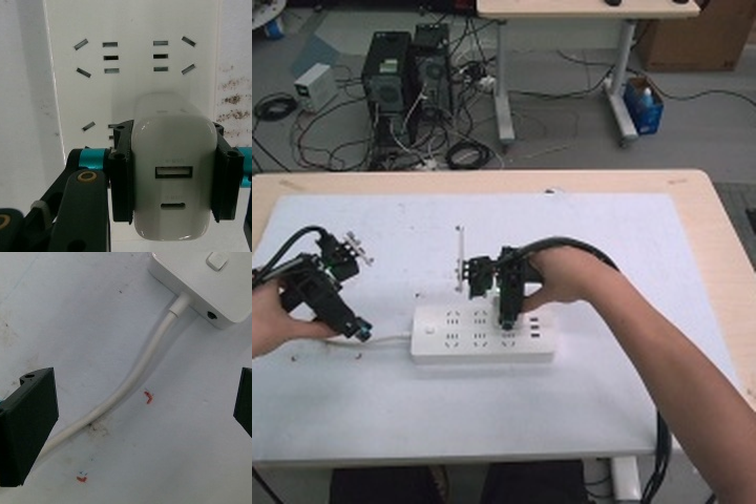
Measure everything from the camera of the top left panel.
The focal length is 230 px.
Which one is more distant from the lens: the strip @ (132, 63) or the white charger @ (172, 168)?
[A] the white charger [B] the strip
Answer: B
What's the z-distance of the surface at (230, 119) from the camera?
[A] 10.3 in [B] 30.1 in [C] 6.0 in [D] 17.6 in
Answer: C
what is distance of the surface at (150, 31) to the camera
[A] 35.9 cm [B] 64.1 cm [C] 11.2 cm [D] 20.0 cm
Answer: C
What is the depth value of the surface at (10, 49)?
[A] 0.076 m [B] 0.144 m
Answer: B
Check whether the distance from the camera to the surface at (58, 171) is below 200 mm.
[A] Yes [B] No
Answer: A
